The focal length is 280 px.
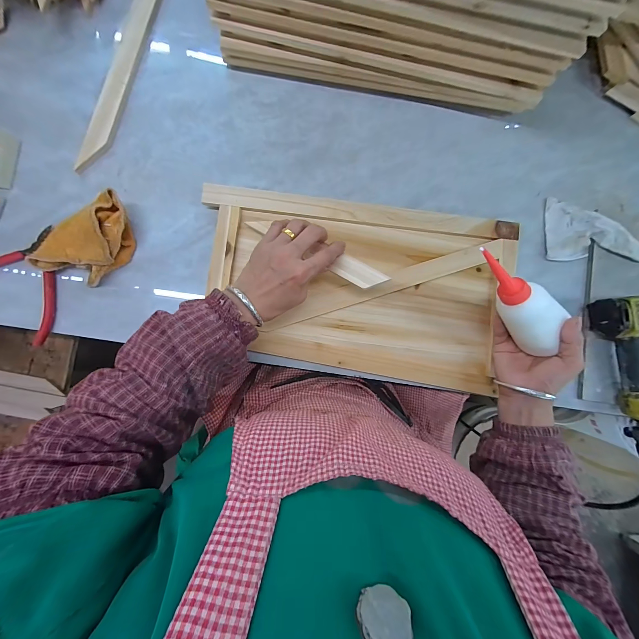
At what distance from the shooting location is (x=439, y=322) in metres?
0.403

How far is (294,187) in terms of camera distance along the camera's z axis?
40.5 cm

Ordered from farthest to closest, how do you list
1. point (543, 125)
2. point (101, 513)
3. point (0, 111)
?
point (543, 125) → point (0, 111) → point (101, 513)

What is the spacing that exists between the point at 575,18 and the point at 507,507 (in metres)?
0.559

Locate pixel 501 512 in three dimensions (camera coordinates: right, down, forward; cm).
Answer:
(14.9, 15.9, 22.6)

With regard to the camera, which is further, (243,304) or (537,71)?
(537,71)

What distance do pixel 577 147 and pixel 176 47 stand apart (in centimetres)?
63.5

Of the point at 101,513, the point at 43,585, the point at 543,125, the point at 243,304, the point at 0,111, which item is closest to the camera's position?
the point at 43,585

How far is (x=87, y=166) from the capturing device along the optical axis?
1.224 ft

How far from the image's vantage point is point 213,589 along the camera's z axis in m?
0.132

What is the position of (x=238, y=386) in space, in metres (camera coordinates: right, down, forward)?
(-0.119, 0.099, 0.404)

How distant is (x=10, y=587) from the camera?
12.7 cm

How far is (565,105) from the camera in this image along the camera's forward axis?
17.22 inches

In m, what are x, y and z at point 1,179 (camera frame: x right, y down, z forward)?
(-0.415, -0.182, 0.359)

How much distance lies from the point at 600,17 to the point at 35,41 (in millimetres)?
710

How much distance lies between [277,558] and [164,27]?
638 millimetres

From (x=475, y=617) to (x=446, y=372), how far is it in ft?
0.934

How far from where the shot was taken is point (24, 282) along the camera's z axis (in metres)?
0.380

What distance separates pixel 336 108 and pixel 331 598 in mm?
530

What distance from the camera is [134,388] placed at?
0.233 meters

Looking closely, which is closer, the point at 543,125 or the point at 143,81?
the point at 143,81

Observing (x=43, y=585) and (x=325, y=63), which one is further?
(x=325, y=63)

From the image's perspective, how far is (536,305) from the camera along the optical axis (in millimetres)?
300
